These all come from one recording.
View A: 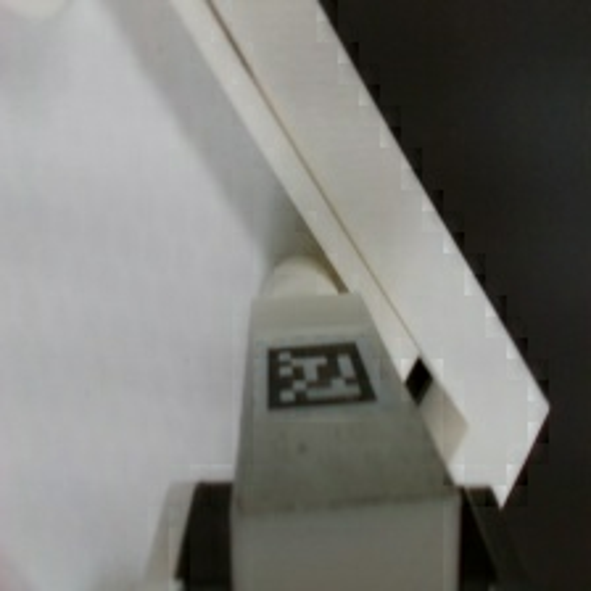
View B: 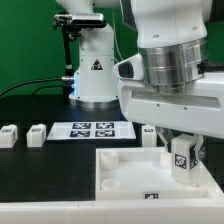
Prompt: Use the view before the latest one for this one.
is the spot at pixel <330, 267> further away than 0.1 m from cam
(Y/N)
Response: Y

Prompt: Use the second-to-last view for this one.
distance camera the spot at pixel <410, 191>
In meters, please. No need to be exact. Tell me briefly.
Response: Looks like 0.13 m.

